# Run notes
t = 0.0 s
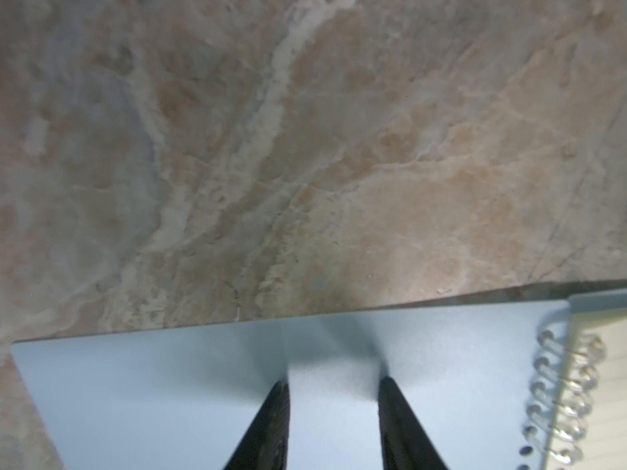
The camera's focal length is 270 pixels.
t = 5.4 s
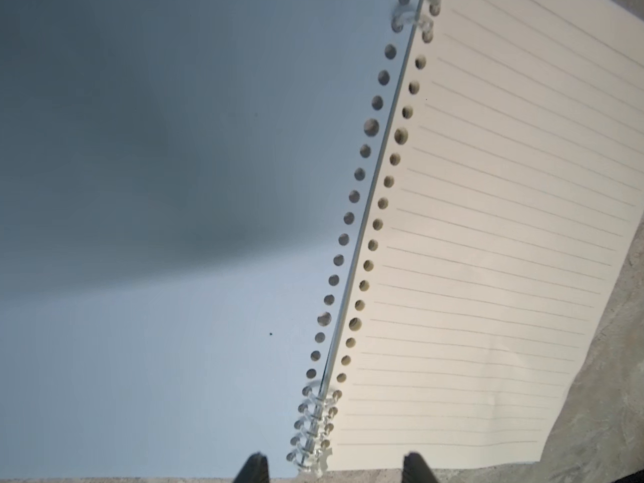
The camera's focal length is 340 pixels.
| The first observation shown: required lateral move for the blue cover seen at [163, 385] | left |
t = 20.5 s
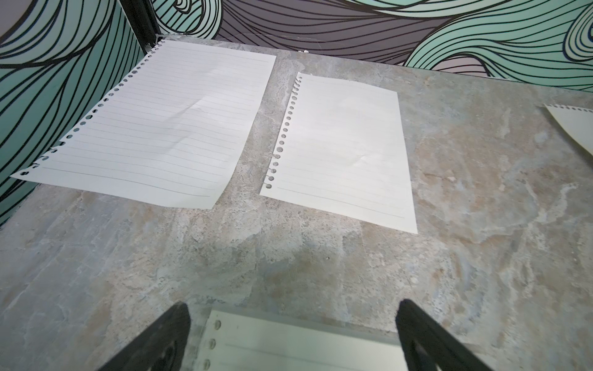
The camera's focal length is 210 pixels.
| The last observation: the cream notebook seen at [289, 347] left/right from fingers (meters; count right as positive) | -0.003 |
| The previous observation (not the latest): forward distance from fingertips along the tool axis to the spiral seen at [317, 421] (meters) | 0.071 |
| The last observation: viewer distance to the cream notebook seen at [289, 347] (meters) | 0.135 |
